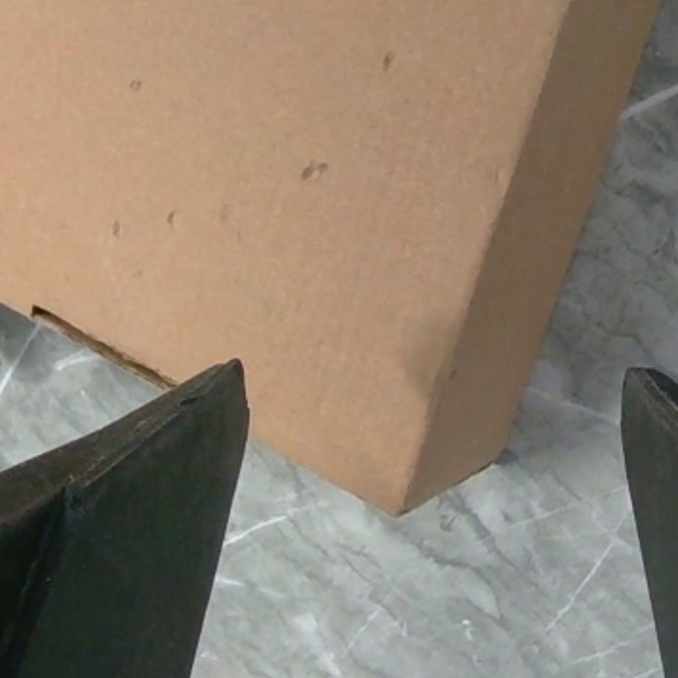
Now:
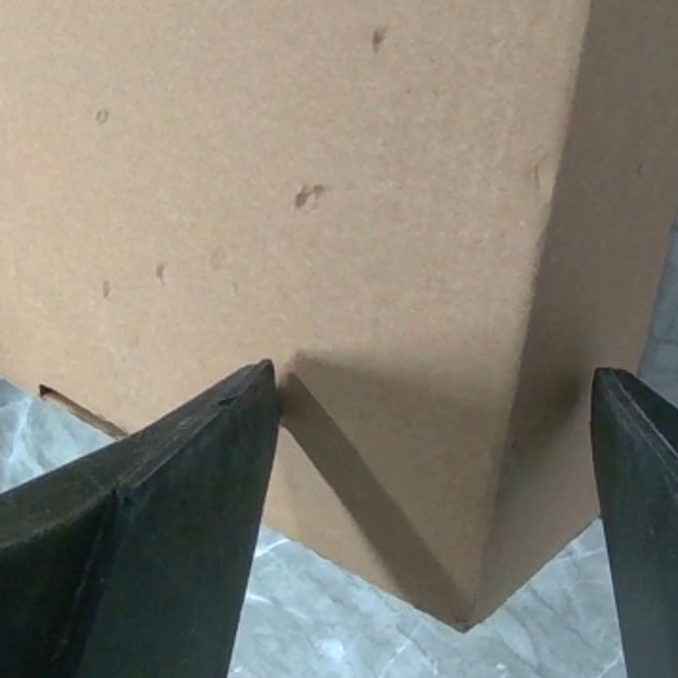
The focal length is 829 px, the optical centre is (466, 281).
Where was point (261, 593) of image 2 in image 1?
[234, 576]
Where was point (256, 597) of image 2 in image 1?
[227, 580]
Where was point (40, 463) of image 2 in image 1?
out of view
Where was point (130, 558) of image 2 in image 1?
on the gripper
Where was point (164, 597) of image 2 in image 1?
on the gripper
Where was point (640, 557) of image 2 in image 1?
on the gripper
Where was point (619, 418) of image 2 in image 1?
on the gripper
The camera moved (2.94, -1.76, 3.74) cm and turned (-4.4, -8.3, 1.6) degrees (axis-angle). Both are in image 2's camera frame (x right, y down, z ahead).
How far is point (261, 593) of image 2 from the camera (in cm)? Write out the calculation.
Match in image 1: (234, 576)
Lens distortion: small
Without the rotation = (234, 576) rotated by (4.4, 8.3, -1.6) degrees = (370, 503)
Parallax in x = 370 − 261 = 109 px
Pixels from centre = 370 − 466 = -96 px
Depth = (focal length × move right − pixels from centre × move ahead) / parallax = (829 × 2.94 − (-96) × 3.74) / 109 = (2437.26 − (-359.04)) / 109 = 2796.3 / 109 = 25.7 cm
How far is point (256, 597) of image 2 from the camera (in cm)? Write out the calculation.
Match in image 1: (227, 580)
Lens distortion: small
Without the rotation = (227, 580) rotated by (4.4, 8.3, -1.6) degrees = (364, 507)
Parallax in x = 364 − 256 = 108 px
Pixels from centre = 364 − 466 = -102 px
Depth = (focal length × move right − pixels from centre × move ahead) / parallax = (829 × 2.94 − (-102) × 3.74) / 108 = (2437.26 − (-381.48)) / 108 = 2818.74 / 108 = 26.1 cm
